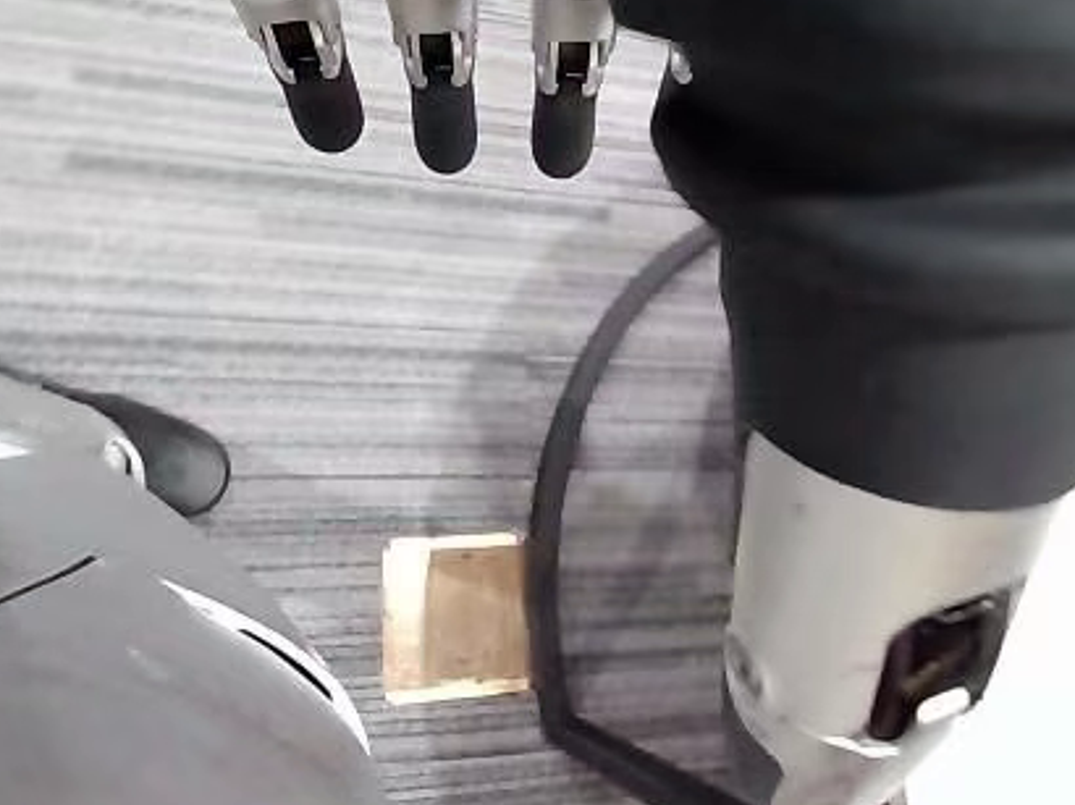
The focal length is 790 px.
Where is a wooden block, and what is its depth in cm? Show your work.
Pixel: (454, 622)
Edge pixels: (448, 538), (457, 698)
Size in the image = sqrt((457 - 448)^2 + (698 - 538)^2) = 160 px
True size: about 11.0 cm
Distance = focal length * true size / size in the image = 790 * 11.0 / 160 = 54.3 cm
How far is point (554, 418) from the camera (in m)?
0.62
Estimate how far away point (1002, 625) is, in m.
0.08
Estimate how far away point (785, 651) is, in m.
0.09
